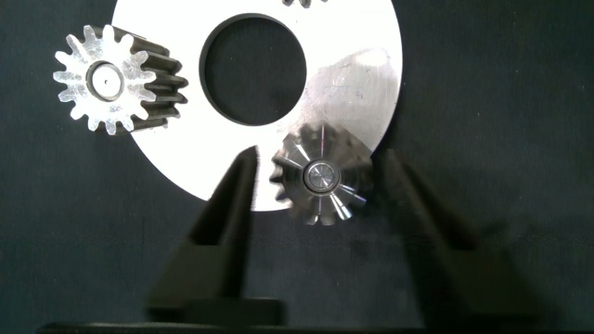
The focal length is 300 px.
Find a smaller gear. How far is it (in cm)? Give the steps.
Location: (322, 160)
Opposite edges: (281, 149), (366, 201)
Span in pixels = √((366 − 281)² + (201 − 149)²) = 100 px
Physical span ≈ 3.8 cm
Depth = focal length × physical span ÷ span in pixels = 300 × 3.8 ÷ 100 = 11.4 cm
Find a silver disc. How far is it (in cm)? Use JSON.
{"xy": [345, 31], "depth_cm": 13.8}
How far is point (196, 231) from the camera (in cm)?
8.2
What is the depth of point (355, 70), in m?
0.141
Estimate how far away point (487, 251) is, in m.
0.079
